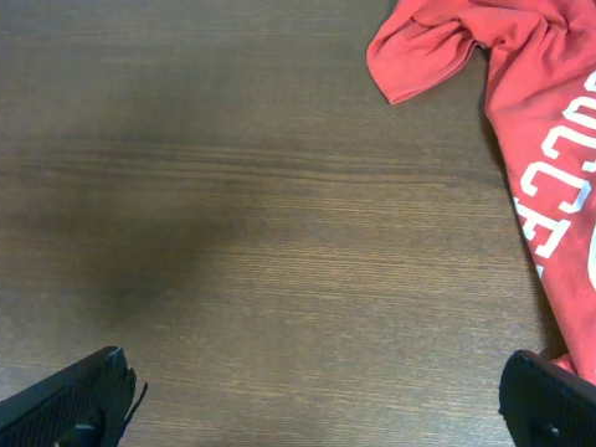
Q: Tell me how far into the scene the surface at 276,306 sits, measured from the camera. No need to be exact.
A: 32 centimetres
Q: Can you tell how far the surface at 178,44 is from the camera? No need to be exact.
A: 44 centimetres
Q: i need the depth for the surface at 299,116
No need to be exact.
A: 39 centimetres
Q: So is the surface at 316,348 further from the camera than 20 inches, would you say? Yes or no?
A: no
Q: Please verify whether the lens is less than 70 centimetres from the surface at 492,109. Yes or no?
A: yes
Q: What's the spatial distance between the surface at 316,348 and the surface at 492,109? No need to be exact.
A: 26 centimetres
